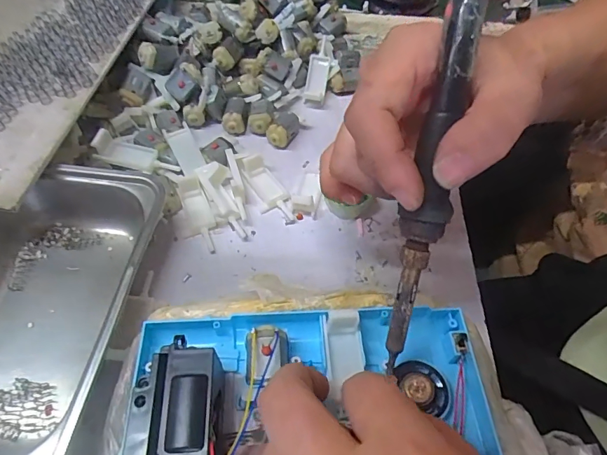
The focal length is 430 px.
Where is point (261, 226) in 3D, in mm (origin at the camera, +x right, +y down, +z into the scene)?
(-29, -1, 301)

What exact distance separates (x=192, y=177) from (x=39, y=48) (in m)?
0.147

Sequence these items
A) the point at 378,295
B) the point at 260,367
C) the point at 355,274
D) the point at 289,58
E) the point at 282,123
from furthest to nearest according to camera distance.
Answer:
the point at 289,58
the point at 282,123
the point at 355,274
the point at 378,295
the point at 260,367

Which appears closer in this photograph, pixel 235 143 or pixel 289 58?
pixel 235 143

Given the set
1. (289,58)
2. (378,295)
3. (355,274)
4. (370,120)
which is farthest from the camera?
(289,58)

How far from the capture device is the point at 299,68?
1.241 ft

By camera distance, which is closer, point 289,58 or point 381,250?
point 381,250

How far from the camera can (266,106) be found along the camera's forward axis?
356 millimetres

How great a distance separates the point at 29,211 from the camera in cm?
27.8

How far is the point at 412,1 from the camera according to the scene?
1.510ft

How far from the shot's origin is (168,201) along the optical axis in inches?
11.54

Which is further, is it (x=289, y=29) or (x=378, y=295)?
(x=289, y=29)

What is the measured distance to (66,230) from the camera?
284mm

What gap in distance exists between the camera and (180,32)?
362 mm

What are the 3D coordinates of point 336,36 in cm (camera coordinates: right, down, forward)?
(3.1, -17.8, 39.8)

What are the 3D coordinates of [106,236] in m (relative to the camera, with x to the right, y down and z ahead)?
(-0.132, 0.006, 0.286)

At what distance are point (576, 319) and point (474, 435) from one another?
174 millimetres

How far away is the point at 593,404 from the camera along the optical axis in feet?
0.877

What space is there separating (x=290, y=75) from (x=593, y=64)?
0.721 ft

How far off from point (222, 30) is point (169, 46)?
4.8 centimetres

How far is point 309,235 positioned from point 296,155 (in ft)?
0.256

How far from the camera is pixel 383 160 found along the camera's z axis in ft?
0.557

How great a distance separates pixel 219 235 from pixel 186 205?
0.036 m
